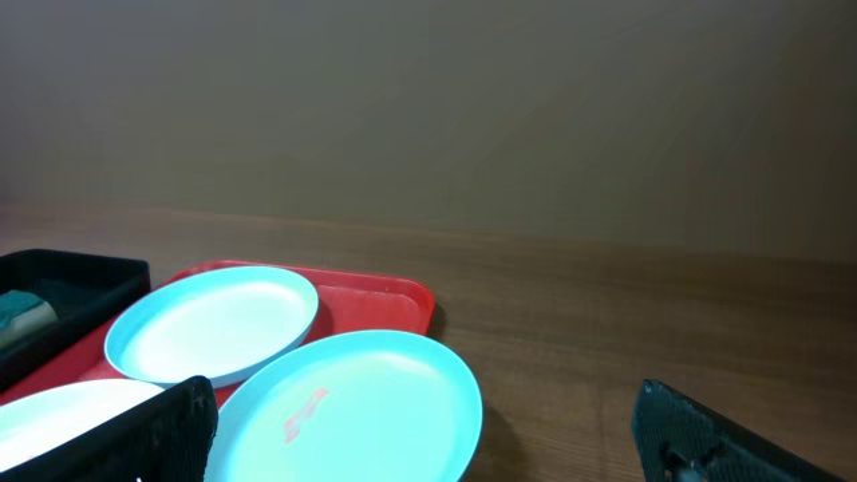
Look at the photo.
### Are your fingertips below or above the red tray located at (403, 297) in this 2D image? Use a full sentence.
In the 2D image, the fingertips are below the red tray located at (403, 297).

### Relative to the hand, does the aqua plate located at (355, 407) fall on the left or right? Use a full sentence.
Measured against the claw, the aqua plate located at (355, 407) lies left.

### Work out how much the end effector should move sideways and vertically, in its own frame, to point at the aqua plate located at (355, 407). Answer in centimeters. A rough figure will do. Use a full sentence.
The sideways and vertical offset from the gripper's axis to the aqua plate located at (355, 407) is 5 cm to the left and 18 cm down.

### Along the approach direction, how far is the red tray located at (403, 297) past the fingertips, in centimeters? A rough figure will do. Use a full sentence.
Projected onto the approach axis, the distance from the fingertips to the red tray located at (403, 297) comes to 33 cm.

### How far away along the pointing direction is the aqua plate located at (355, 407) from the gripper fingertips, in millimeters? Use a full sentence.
The aqua plate located at (355, 407) lies ahead of the gripper tips, along the gripper axis, by 168 mm.

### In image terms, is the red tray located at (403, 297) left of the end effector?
Yes.

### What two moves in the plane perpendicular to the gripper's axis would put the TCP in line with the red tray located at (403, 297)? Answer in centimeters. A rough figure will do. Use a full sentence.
The sideways and vertical offset from the gripper's axis to the red tray located at (403, 297) is 2 cm to the left and 18 cm down.

